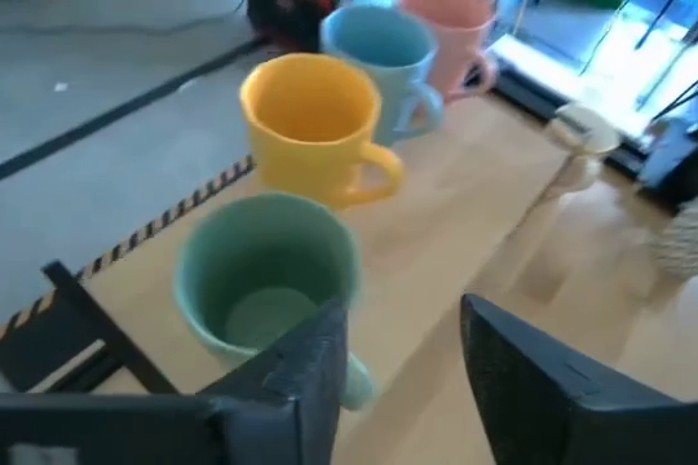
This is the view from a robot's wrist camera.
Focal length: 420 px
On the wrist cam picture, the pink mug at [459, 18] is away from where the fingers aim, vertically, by eleven centimetres up.
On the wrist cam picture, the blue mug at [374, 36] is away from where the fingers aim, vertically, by nine centimetres up.
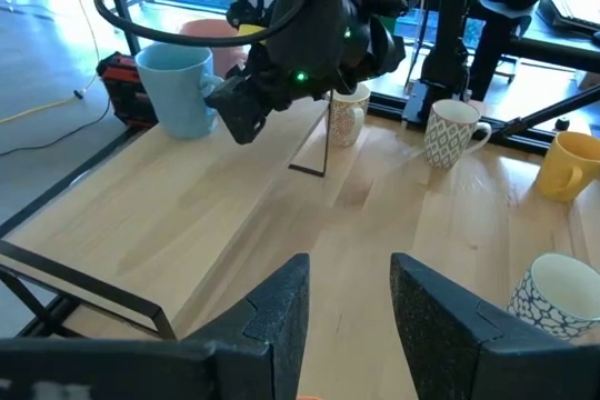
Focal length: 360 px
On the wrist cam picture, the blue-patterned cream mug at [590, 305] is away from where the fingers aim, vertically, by eighteen centimetres down.
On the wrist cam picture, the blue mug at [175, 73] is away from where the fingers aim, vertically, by six centimetres up.
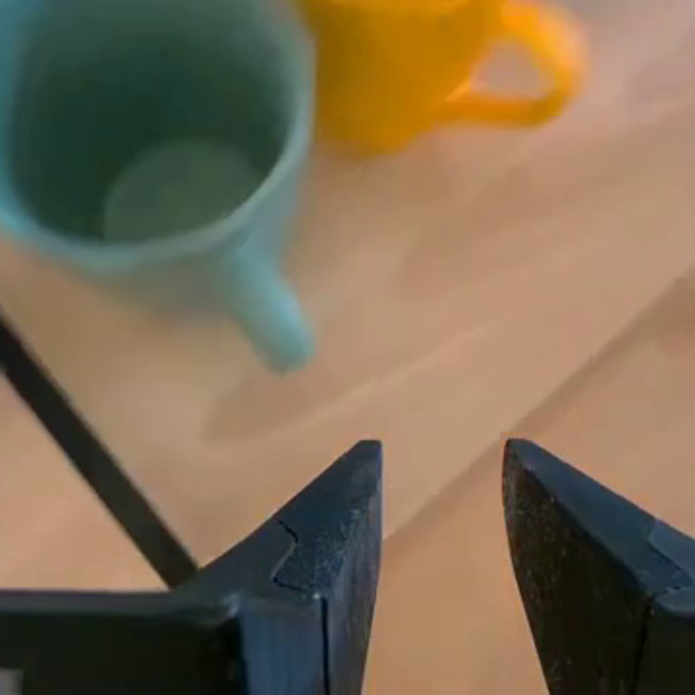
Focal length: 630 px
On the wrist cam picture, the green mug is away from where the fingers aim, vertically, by six centimetres up.
